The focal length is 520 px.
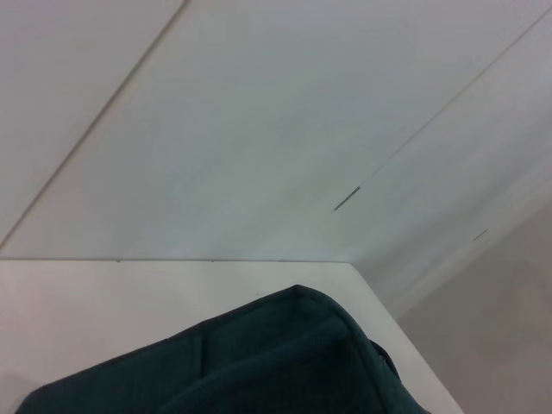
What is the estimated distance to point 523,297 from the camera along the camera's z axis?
1568 millimetres

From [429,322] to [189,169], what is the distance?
1453 millimetres

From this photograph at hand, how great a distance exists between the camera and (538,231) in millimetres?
1559

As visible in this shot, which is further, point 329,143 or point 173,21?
point 329,143

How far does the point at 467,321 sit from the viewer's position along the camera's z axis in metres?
1.64

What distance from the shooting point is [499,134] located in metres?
0.76

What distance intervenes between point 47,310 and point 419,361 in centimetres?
58.4

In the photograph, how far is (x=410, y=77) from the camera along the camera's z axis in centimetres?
48.8

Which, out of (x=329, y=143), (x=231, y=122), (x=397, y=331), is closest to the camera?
(x=231, y=122)

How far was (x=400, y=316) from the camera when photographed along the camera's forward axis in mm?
1725

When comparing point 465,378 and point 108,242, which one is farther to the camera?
point 465,378

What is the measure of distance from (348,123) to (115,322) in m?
0.27

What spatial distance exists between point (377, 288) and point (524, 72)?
0.63 metres

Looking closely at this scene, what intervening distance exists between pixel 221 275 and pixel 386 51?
28.5 cm

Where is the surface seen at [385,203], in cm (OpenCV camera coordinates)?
(15.9, -0.8, 73.1)

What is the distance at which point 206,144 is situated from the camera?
400mm

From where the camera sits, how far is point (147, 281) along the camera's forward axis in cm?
47.7

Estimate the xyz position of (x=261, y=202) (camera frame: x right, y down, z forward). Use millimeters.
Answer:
(-9, -7, 526)

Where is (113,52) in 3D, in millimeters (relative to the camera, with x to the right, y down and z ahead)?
(-86, -86, 291)

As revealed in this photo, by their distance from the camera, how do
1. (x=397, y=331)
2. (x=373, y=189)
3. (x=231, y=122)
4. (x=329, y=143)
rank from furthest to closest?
(x=397, y=331)
(x=373, y=189)
(x=329, y=143)
(x=231, y=122)

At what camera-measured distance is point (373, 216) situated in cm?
74.4

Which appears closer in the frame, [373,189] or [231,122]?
[231,122]

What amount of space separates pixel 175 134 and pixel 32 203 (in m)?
0.10
